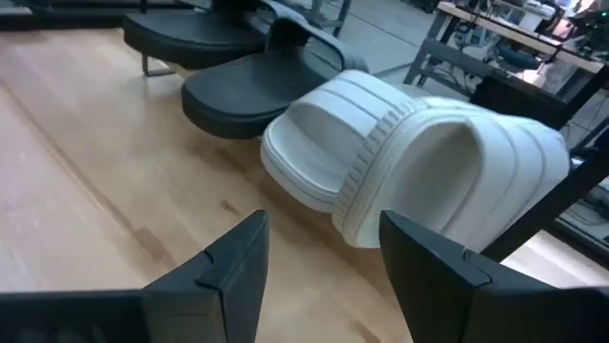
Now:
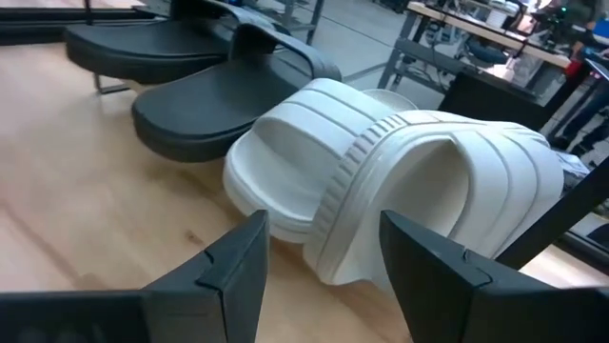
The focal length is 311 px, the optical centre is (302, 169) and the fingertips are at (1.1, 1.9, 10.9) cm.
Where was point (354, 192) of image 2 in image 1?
[374, 169]
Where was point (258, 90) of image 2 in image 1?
[291, 79]
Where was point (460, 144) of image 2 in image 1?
[473, 126]
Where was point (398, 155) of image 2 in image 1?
[415, 134]
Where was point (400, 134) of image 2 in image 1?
[418, 116]
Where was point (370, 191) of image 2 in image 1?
[388, 167]
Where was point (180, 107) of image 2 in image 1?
[223, 89]
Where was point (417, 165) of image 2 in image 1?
[432, 145]
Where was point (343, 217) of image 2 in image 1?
[363, 191]
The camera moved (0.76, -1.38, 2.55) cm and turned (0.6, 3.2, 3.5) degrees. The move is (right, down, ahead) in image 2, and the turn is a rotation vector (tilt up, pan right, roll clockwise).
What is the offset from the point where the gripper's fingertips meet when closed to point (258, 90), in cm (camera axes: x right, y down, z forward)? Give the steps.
Same point in image 1: (291, 79)
Lens distortion: small, but the shift is too small to rely on once the turn is undone
Depth by eye ≈ 29.6 cm
Right of the camera = (x − centre x) × depth ÷ focal length = (258 − 302) × 29.6 ÷ 311 = -4.2 cm
Down from the camera = (y − centre y) × depth ÷ focal length = (90 − 169) × 29.6 ÷ 311 = -7.5 cm
Offset = (right, down, depth) − fingertips = (-4.2, -7.5, 29.6) − (1.1, 1.9, 10.9) = (-5.3, -9.4, 18.7) cm
Would closing now pinch that exact spot? no
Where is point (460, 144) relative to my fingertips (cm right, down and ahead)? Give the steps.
Same point in image 1: (473, 126)
Lens distortion: small
Corrected for the turn = (473, 126) rotated by (-0.6, -3.2, -3.5) degrees = (448, 121)
Parallax in y = 121 − 144 = -23 px
Pixels from centre = 121 − 169 = -48 px
Depth = (focal length × move down − pixels from centre × move ahead) ÷ parallax = (311 × (-1.38) − (-48) × 2.55) ÷ (-23) = (-429.18 − (-122.4)) ÷ (-23) = -306.78 ÷ (-23) = 13.3 cm
Right of the camera = (x − centre x) × depth ÷ focal length = (460 − 302) × 13.3 ÷ 311 = 6.8 cm
Down from the camera = (y − centre y) × depth ÷ focal length = (144 − 169) × 13.3 ÷ 311 = -1.1 cm
Offset = (right, down, depth) − fingertips = (6.8, -1.1, 13.3) − (1.1, 1.9, 10.9) = (5.7, -3.0, 2.4) cm
Would closing now pinch that exact spot? no
